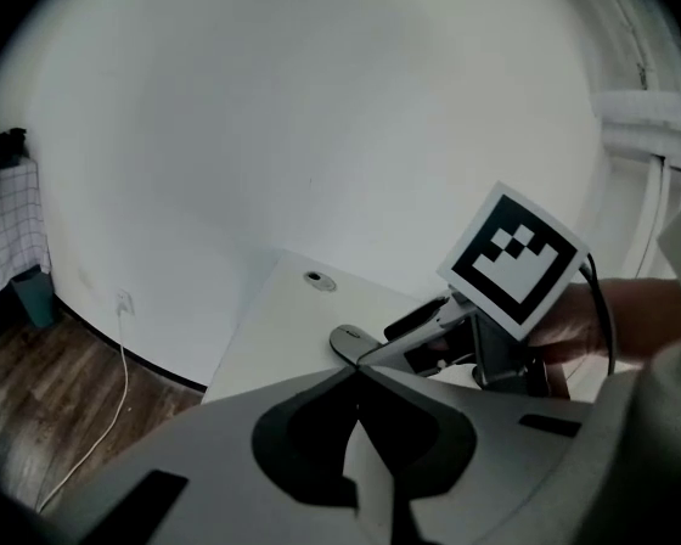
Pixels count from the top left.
How far does pixel (x=318, y=228) lie from the point of view of this shot, in mm? 390 mm
How far is pixel (x=378, y=150) to pixel (x=247, y=269), in mm? 391 mm
Tell me the distance from the viewpoint to pixel (x=473, y=152). (Unit: mm) 328 mm
how far apart pixel (x=393, y=218) and pixel (x=473, y=152)
(Unit: mm) 264 mm
Depth of pixel (x=393, y=218) from the viewer, in mm? 393 mm
Can you estimate how far pixel (x=350, y=292) is from pixel (x=318, y=228), in mm? 156 mm
